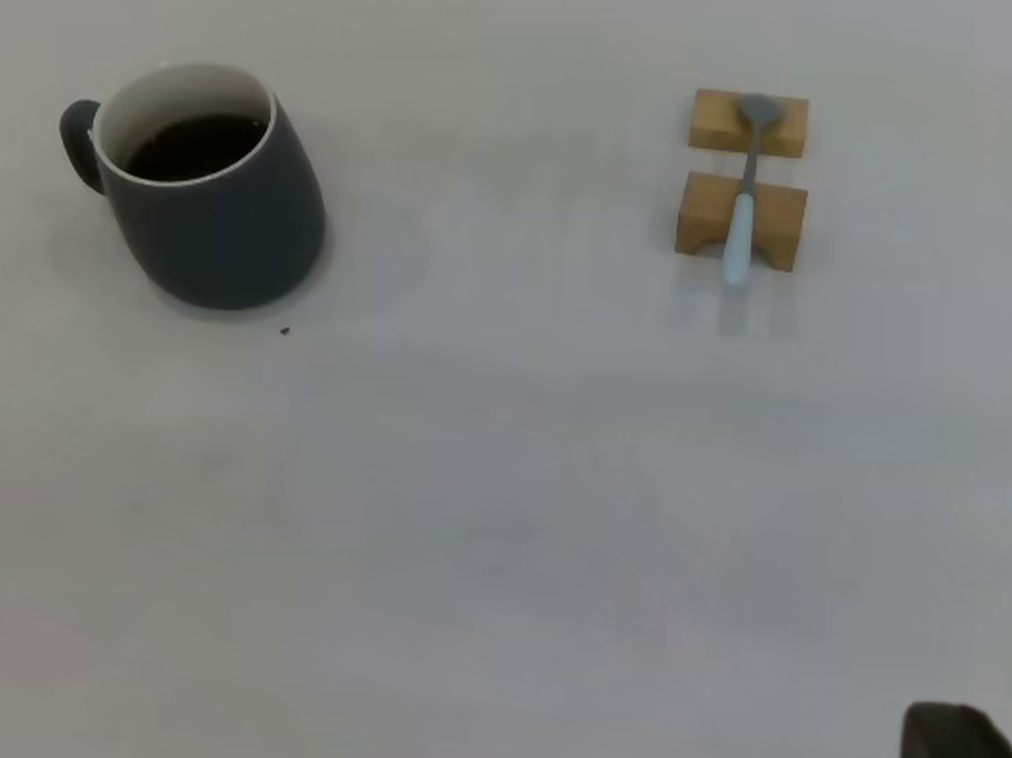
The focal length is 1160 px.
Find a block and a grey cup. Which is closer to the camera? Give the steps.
Block: at (719, 128), depth ≈ 62.6 cm
Grey cup: at (229, 239), depth ≈ 53.2 cm
Comparison: 53.2 < 62.6
Closer: grey cup
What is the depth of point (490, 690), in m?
0.48
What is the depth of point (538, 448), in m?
0.54
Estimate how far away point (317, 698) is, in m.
0.48
